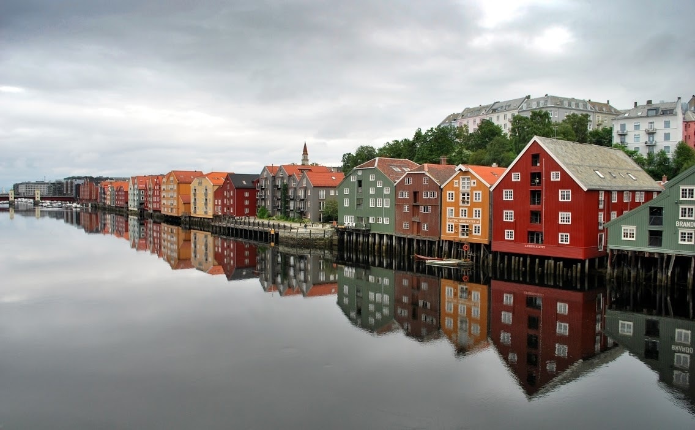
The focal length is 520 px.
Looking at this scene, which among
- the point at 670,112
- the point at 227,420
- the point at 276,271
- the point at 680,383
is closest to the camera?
the point at 227,420

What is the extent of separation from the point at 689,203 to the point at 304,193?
46526mm

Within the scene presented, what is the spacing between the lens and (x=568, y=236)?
36125 millimetres

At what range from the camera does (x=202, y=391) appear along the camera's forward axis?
1712 cm

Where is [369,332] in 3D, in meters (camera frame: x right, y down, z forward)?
(1.04, 5.47, 24.20)

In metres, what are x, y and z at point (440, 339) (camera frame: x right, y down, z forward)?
(4.07, 5.47, 22.89)

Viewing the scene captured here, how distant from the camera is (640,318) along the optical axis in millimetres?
25859

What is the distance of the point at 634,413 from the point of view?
15609 millimetres

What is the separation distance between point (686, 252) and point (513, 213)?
38.4 ft

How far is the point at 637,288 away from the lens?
32406mm

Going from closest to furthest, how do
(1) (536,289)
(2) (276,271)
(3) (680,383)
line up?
(3) (680,383), (1) (536,289), (2) (276,271)

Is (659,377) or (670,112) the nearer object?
(659,377)

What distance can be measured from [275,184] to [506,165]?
33142mm

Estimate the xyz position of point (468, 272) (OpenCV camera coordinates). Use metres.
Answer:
(9.25, 4.38, 39.88)

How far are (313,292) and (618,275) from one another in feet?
68.2

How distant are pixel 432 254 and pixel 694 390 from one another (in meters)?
30.5

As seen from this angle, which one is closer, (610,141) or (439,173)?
(439,173)

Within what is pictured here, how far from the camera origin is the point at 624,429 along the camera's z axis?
48.0 feet

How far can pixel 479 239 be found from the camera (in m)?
42.8

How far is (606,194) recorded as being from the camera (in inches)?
1476

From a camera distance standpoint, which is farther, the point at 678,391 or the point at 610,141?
the point at 610,141

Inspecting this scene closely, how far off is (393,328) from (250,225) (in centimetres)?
4722

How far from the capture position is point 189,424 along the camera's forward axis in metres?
14.9
